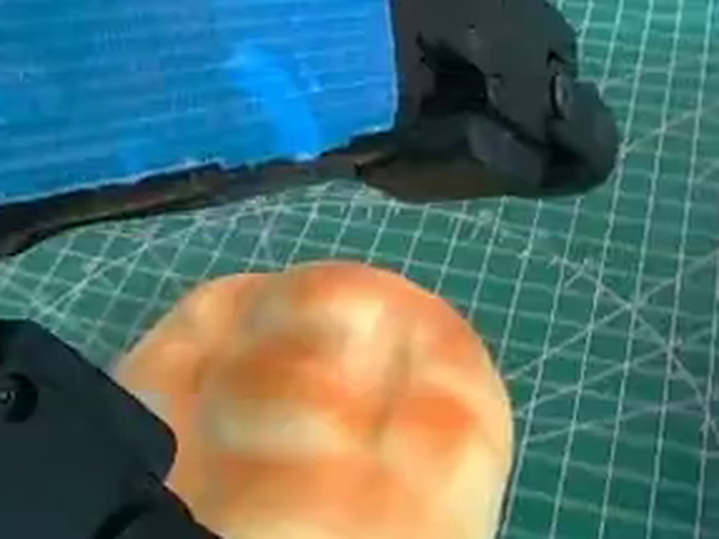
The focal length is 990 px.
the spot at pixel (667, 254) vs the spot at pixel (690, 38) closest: spot at pixel (667, 254)
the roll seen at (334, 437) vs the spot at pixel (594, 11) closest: roll seen at (334, 437)
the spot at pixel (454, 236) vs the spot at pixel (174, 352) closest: spot at pixel (174, 352)
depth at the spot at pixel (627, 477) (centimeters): 20
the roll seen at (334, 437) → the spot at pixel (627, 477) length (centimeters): 7
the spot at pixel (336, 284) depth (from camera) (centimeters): 19
